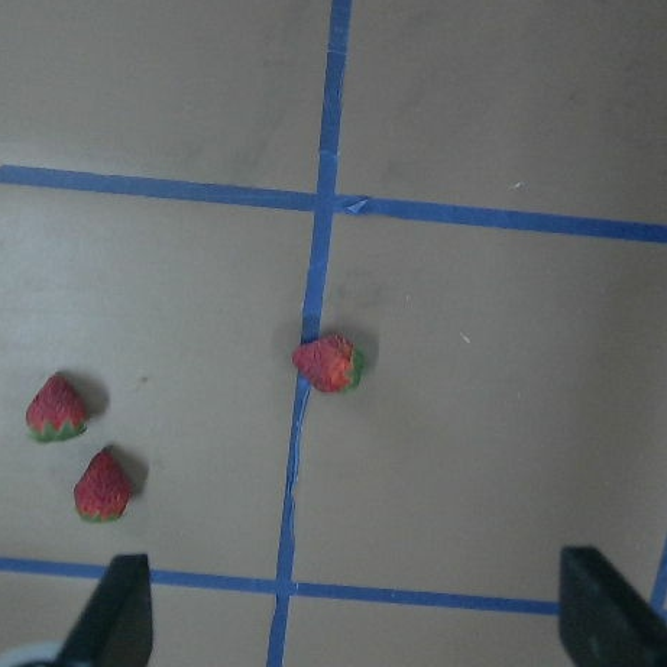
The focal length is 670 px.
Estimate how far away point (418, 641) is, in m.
0.435
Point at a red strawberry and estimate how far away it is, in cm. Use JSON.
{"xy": [329, 362], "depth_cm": 35.9}
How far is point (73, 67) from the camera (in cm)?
34.7
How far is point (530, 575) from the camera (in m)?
0.423
